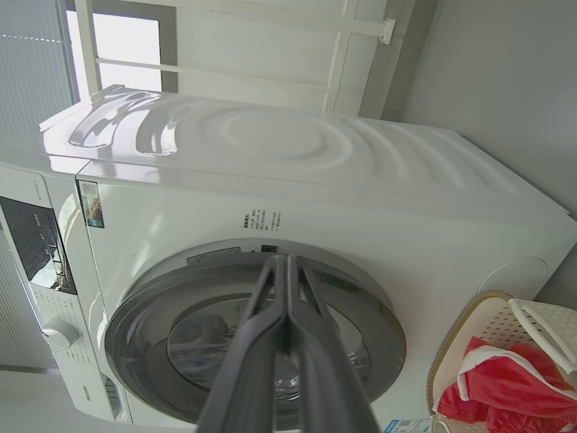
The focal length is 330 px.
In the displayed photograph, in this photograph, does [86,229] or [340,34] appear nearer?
[86,229]

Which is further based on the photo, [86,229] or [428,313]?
[428,313]

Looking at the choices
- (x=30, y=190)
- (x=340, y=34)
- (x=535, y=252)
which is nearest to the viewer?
(x=30, y=190)

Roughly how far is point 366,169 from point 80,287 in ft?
1.413

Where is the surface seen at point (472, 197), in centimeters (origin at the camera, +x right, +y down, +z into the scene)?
(24.4, -2.5, 45.0)

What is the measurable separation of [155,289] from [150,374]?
0.655 feet

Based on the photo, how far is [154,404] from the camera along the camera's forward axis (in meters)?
0.546

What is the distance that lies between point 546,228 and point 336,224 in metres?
0.272

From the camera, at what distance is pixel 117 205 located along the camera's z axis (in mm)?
380

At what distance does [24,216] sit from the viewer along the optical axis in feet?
1.254

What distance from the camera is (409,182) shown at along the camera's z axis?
463mm

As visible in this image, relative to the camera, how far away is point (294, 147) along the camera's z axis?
1.679 ft

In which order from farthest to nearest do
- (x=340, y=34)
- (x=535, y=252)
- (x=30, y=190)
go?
(x=340, y=34) → (x=535, y=252) → (x=30, y=190)

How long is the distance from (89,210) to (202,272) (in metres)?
0.151

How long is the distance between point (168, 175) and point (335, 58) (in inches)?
36.14

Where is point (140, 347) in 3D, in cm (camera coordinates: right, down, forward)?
(-22.1, 19.5, 49.0)

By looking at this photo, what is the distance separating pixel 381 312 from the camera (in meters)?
0.436

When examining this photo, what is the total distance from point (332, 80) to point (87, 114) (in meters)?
0.848

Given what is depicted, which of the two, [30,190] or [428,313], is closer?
[30,190]

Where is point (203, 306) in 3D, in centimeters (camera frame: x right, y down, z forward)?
(-11.9, 12.5, 46.5)

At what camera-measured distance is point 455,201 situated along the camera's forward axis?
438 millimetres

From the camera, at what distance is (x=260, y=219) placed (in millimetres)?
407

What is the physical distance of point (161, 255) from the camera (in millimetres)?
421
